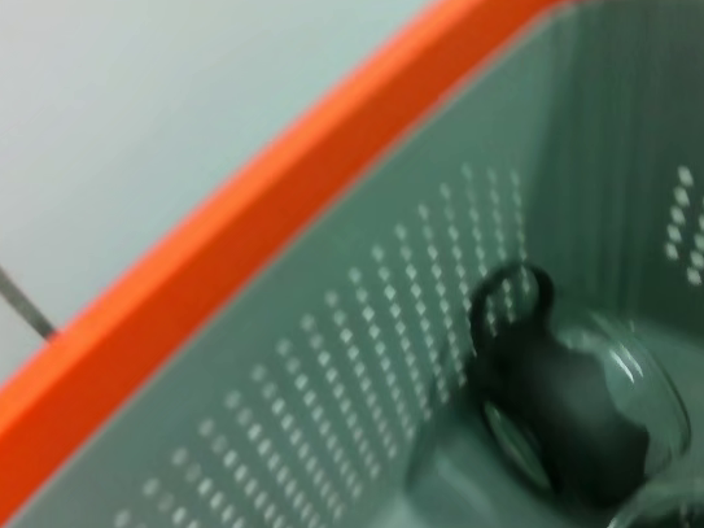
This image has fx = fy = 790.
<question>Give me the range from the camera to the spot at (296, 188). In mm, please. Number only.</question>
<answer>197</answer>
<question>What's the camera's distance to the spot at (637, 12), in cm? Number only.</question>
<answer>23.9</answer>
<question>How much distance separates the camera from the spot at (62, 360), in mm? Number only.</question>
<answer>171</answer>
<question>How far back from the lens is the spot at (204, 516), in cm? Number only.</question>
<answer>23.5</answer>
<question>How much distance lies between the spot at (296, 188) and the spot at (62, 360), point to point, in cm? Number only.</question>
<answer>6.8</answer>
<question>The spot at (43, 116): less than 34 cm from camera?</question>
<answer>yep</answer>
